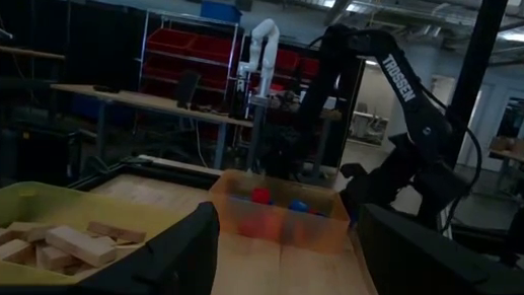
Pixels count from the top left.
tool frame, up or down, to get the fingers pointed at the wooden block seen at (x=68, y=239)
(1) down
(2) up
1
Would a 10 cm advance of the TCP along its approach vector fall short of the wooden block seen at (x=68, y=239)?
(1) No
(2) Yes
2
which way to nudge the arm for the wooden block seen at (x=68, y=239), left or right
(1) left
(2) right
1
